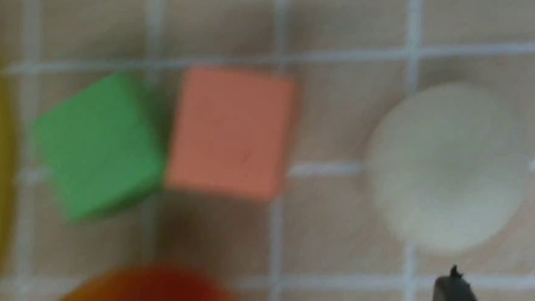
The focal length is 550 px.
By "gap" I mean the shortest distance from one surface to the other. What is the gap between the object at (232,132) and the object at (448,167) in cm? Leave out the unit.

2.6

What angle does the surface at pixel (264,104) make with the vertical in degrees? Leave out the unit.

85

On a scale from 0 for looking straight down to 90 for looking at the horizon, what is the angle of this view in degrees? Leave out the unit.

11

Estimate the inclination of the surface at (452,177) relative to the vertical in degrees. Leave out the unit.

76

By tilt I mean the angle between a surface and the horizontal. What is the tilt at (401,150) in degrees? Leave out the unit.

30

